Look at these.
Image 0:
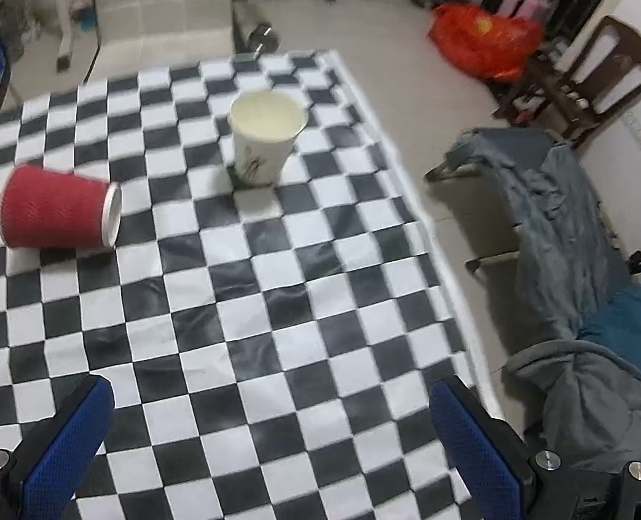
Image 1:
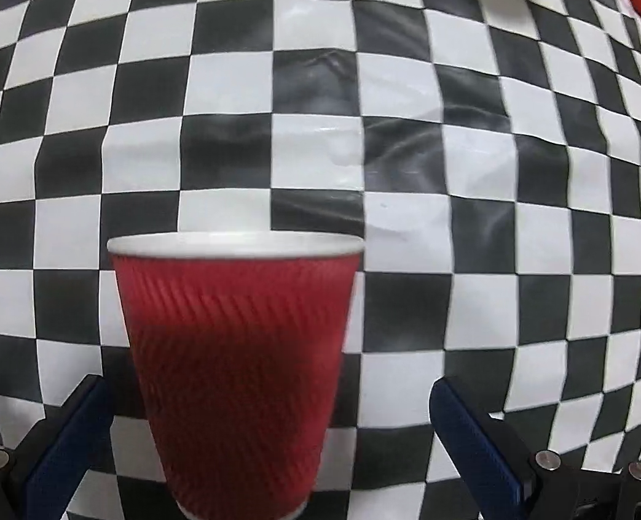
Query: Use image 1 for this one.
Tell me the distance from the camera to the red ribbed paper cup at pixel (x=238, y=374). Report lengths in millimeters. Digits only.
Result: 100
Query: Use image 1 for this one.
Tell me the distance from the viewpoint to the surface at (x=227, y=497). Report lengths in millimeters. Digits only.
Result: 112
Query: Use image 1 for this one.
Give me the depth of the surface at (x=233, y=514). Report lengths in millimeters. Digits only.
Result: 115
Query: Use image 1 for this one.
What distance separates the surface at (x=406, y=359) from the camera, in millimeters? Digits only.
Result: 188
